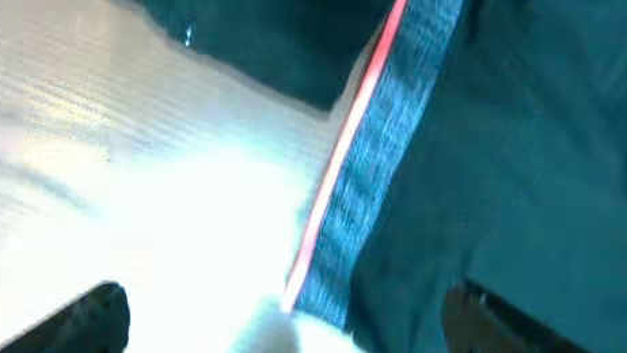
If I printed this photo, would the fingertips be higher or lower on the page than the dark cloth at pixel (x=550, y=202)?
lower
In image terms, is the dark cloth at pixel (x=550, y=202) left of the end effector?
nope
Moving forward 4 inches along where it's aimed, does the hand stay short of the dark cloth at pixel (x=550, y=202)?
yep
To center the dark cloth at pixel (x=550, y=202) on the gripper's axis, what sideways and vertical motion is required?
right 7.2 inches, down 3.8 inches
